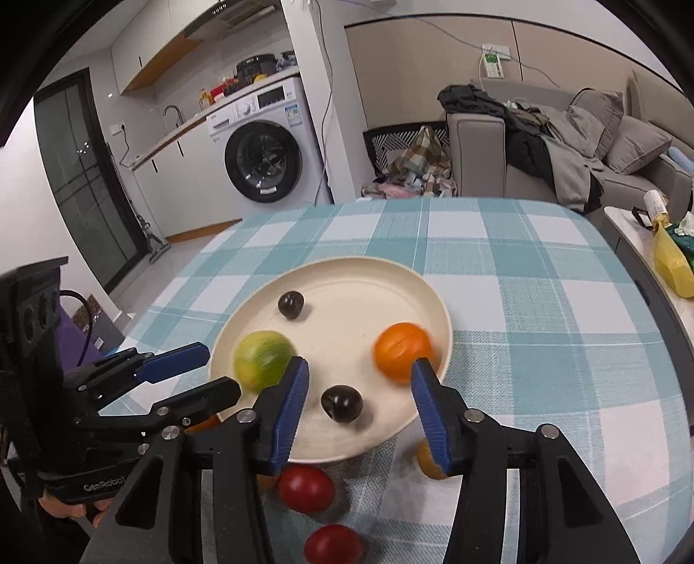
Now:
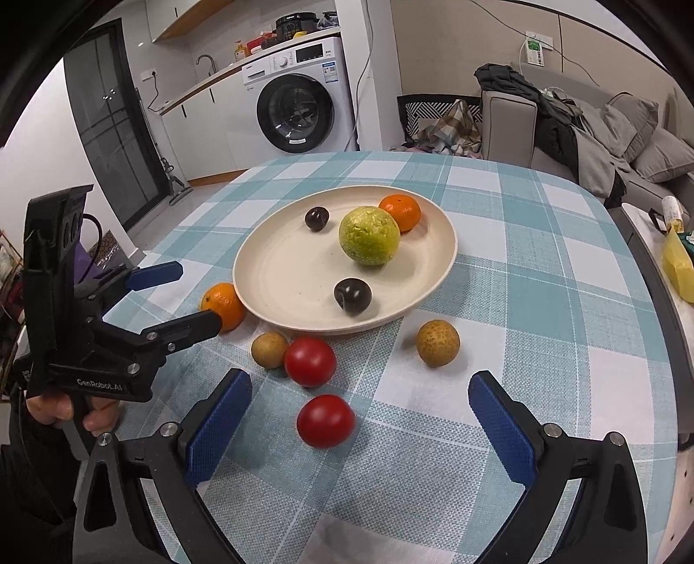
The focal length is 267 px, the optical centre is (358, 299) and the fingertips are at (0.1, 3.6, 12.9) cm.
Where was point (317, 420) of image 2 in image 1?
[323, 552]
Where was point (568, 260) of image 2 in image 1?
[570, 309]
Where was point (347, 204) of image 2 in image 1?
[321, 281]
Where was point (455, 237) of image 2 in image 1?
[447, 316]
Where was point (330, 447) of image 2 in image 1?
out of view
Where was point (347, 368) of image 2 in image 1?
[346, 487]
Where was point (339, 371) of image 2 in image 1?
[340, 493]
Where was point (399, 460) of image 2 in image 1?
out of view
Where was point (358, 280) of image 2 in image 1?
[347, 388]
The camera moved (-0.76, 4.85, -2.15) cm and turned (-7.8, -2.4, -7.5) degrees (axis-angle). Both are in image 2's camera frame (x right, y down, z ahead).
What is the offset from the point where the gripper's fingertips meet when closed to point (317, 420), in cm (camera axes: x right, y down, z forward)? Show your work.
Match in image 1: (323, 552)
Lens distortion: too large to triangulate
Estimated depth ≈ 12.4 cm
Right of the camera ≈ -2.1 cm
Down from the camera ≈ 6.1 cm
Offset = (right, down, depth) − fingertips = (-2.1, 6.1, 12.4) − (0.1, 3.6, 12.9) = (-2.2, 2.5, -0.5) cm
Would closing now pinch that exact spot? no
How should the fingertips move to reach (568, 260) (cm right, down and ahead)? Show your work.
Match in image 1: (570, 309)
Lens distortion: too large to triangulate
Estimated depth ≈ 19.9 cm
Right of the camera ≈ 20.5 cm
Down from the camera ≈ -3.9 cm
Offset = (right, down, depth) − fingertips = (20.5, -3.9, 19.9) − (0.1, 3.6, 12.9) = (20.4, -7.5, 7.0) cm
Would closing now pinch that exact spot? no
